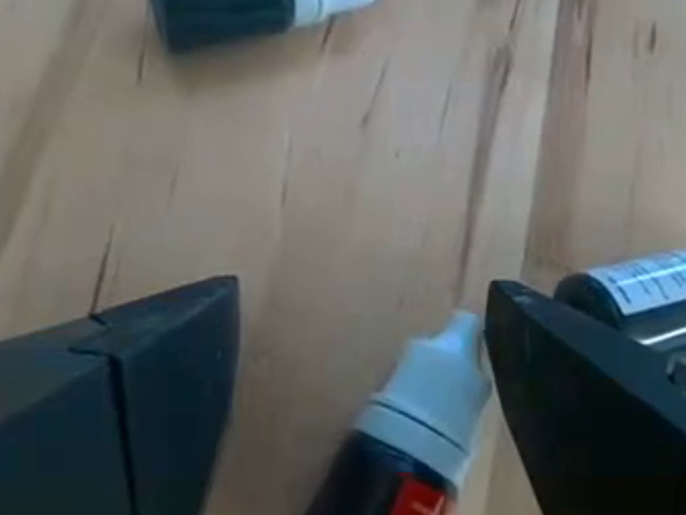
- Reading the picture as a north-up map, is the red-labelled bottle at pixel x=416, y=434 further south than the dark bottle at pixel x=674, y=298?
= yes
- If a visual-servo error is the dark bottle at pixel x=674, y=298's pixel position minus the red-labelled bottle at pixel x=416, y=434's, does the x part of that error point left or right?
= right
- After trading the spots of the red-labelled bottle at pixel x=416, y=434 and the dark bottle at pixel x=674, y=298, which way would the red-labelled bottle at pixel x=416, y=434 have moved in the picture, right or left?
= right
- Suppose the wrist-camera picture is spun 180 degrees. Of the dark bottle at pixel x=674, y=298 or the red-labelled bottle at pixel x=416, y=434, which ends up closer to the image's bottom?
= the dark bottle
